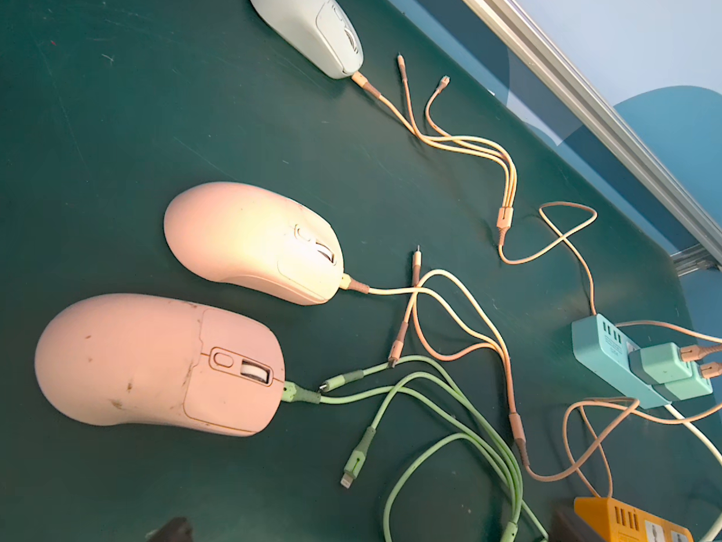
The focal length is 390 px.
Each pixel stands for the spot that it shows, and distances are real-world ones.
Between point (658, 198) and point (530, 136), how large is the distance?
0.755 feet

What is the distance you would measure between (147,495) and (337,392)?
0.369 feet

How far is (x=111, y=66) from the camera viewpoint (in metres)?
0.249

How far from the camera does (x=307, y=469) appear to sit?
220mm

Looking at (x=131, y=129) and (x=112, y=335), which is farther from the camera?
(x=131, y=129)

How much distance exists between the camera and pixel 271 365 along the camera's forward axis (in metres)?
0.206

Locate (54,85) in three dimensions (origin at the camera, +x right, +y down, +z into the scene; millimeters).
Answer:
(-169, -95, 227)

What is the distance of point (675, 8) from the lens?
0.454 metres

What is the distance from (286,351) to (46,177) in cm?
15.0

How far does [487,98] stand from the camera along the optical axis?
0.529 m

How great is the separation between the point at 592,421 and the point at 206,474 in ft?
1.254

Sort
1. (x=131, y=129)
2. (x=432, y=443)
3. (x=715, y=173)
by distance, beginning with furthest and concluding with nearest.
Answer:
(x=715, y=173) → (x=432, y=443) → (x=131, y=129)

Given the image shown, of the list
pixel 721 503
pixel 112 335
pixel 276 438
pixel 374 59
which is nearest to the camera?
pixel 112 335

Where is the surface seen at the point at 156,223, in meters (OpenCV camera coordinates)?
(-0.116, -0.024, 0.226)

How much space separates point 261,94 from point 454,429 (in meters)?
0.280

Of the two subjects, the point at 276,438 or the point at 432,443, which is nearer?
the point at 276,438

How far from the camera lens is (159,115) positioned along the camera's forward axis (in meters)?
0.254

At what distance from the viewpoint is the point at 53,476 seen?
16.4cm

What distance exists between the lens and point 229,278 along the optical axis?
22.4cm

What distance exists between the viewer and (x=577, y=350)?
421mm

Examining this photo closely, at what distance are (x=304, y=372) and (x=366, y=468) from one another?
0.227 feet

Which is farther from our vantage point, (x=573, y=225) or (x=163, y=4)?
(x=573, y=225)

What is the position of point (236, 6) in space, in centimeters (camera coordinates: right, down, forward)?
(-9.9, -19.5, 32.8)
